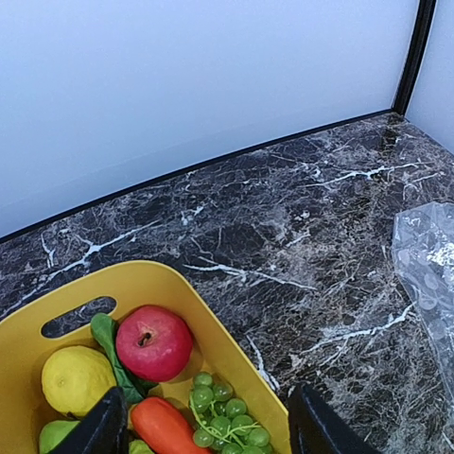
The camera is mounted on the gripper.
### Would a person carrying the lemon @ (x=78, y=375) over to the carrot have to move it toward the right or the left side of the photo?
Right.

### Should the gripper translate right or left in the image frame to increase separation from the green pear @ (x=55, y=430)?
Right.

